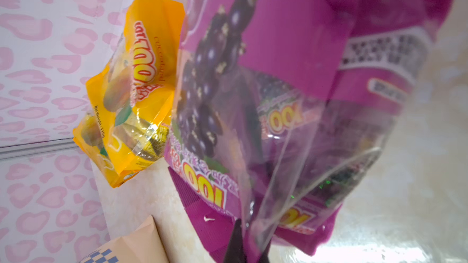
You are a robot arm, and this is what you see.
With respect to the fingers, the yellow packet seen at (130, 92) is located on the left.
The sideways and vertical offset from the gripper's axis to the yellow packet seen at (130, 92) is 11 cm left and 4 cm up.
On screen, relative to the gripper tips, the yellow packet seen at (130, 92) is higher.
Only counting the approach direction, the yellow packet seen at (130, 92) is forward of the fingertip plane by 11 cm.
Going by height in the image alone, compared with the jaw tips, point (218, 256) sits lower.
